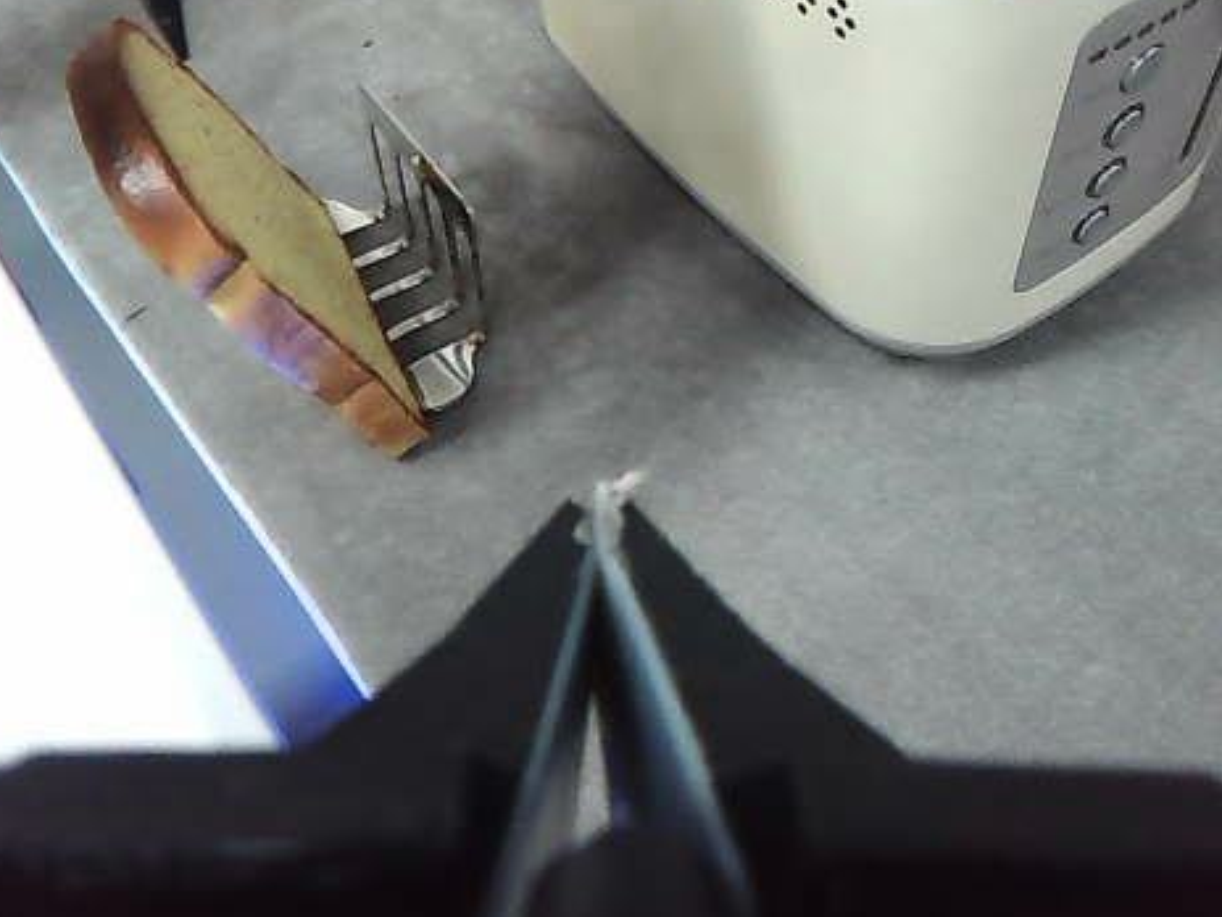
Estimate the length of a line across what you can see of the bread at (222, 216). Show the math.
Physical span: about 14.9 cm
Edges: (71, 65), (423, 417)
Span in the image = sqrt((423 - 71)^2 + (417 - 65)^2) = 498 px
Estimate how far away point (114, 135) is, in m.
0.295
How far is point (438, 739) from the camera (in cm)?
8.1
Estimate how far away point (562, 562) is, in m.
0.111
